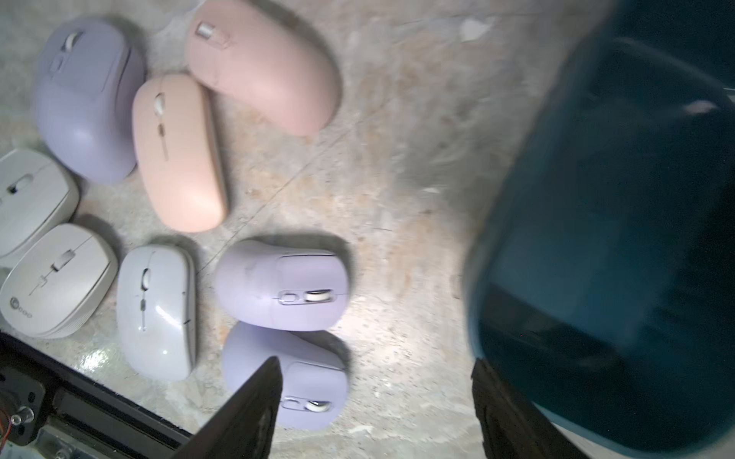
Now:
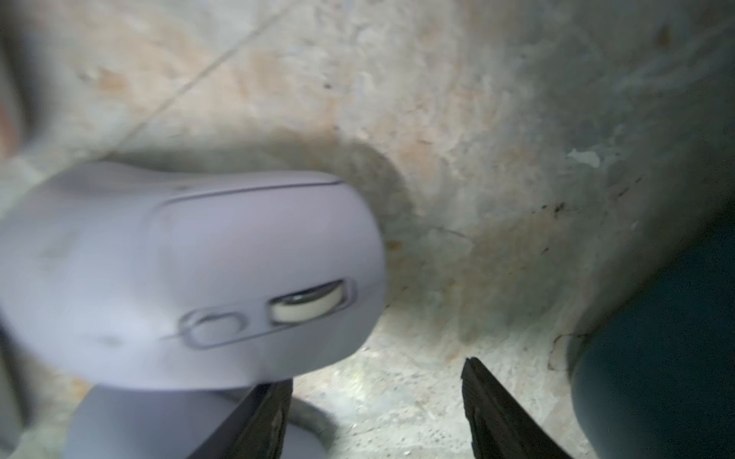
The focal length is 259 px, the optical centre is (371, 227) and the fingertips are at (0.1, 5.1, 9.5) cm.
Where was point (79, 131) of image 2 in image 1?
[242, 211]
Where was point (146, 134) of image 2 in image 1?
[265, 208]
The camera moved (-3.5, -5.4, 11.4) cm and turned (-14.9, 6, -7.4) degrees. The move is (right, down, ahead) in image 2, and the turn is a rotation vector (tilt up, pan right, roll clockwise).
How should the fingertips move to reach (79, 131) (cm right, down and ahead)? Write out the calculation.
Match in image 1: (242, 211)
Lens distortion: small
Corrected for the turn = (242, 211) rotated by (14.9, -6, 7.4) degrees = (205, 116)
Disparity in x = 205 - 79 = 126 px
Pixels from centre = 205 - 371 = -166 px
Depth = (focal length × move right - pixels from centre × move ahead) / disparity = (259 × (-3.5) - (-166) × 11.4) / 126 = (-906.5 - (-1892.4)) / 126 = 985.9 / 126 = 7.8 cm
Right of the camera ≈ -8.9 cm
Down from the camera ≈ -2.7 cm
From the fingertips = (right, down, depth) - fingertips = (-8.9, -2.7, 7.8) - (0.1, 5.1, 9.5) = (-9.0, -7.8, -1.7) cm
Would closing now pinch that exact spot? no
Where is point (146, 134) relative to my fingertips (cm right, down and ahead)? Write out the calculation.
Match in image 1: (265, 208)
Lens distortion: small
Corrected for the turn = (265, 208) rotated by (14.9, -6, 7.4) degrees = (232, 117)
Disparity in x = 232 - 146 = 86 px
Pixels from centre = 232 - 371 = -139 px
Depth = (focal length × move right - pixels from centre × move ahead) / disparity = (259 × (-3.5) - (-139) × 11.4) / 86 = (-906.5 - (-1584.6)) / 86 = 678.1 / 86 = 7.9 cm
Right of the camera ≈ -6.9 cm
Down from the camera ≈ -2.6 cm
From the fingertips = (right, down, depth) - fingertips = (-6.9, -2.6, 7.9) - (0.1, 5.1, 9.5) = (-7.0, -7.7, -1.6) cm
Would closing now pinch that exact spot? no
